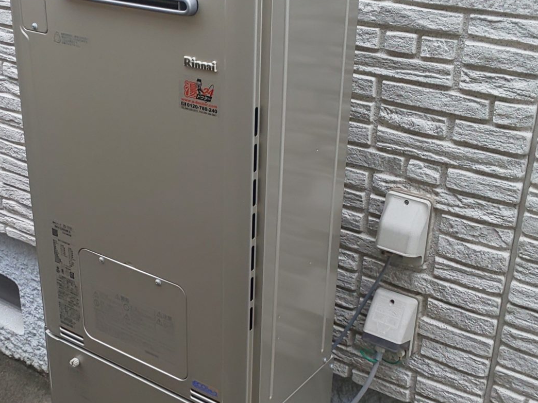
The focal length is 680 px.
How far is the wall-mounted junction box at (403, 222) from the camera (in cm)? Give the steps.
Edges: (412, 195), (397, 255)
Physical span ≈ 10.7 cm
Span in the image = √((412 - 397)² + (255 - 195)²) = 62 px
Distance = focal length × physical span / span in the image = 680 × 10.7 / 62 = 117.4 cm
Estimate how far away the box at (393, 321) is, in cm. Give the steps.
Edges: (394, 291), (383, 349)
Physical span ≈ 11.0 cm
Span in the image = √((394 - 383)² + (349 - 291)²) = 59 px
Distance = focal length × physical span / span in the image = 680 × 11.0 / 59 = 126.8 cm
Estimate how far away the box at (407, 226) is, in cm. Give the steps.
Edges: (413, 195), (398, 256)
Physical span ≈ 10.7 cm
Span in the image = √((413 - 398)² + (256 - 195)²) = 63 px
Distance = focal length × physical span / span in the image = 680 × 10.7 / 63 = 115.5 cm
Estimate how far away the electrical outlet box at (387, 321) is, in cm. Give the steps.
Edges: (396, 291), (383, 349)
Physical span ≈ 11.0 cm
Span in the image = √((396 - 383)² + (349 - 291)²) = 59 px
Distance = focal length × physical span / span in the image = 680 × 11.0 / 59 = 126.8 cm
